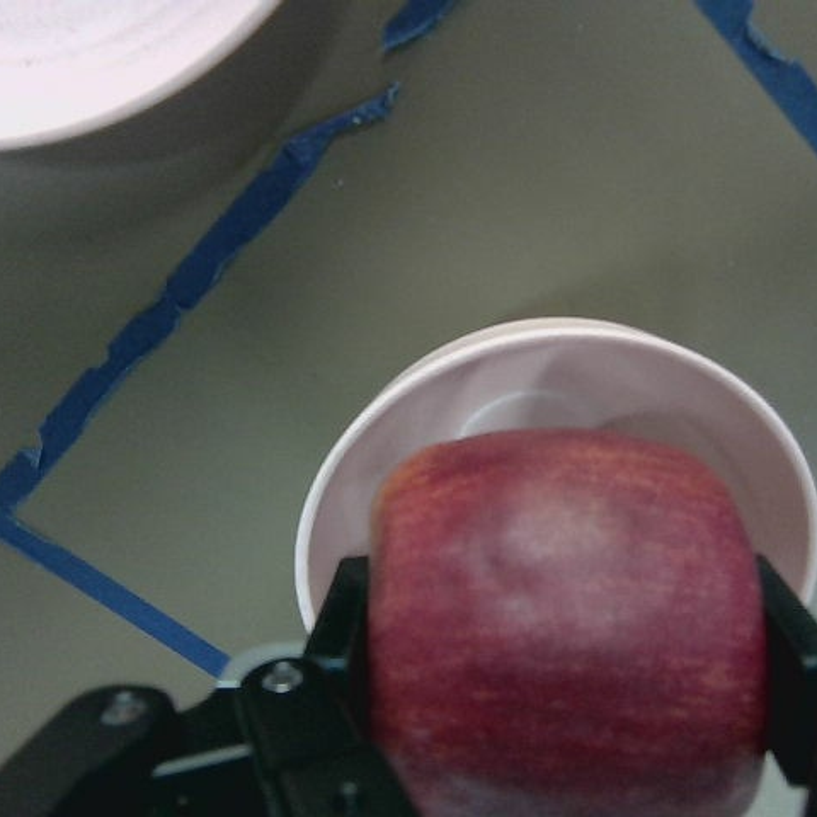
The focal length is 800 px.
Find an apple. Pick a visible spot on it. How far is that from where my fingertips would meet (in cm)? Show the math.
Where the fingertips would meet: pixel (551, 598), depth ≈ 15.9 cm
Apple: pixel (569, 654), depth ≈ 12.1 cm
Ahead = object depth − fingertip depth = 12.1 − 15.9 = -3.8 cm
Right of the fingertips ≈ 0.0 cm
Down from the fingertips ≈ -0.1 cm
Distance = √(ahead² + right² + down²) = √((-3.8)² + 0.0² + (-0.1)²) = 3.8 cm
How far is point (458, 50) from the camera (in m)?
0.189
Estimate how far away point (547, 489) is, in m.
0.134
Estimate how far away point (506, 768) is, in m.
0.120
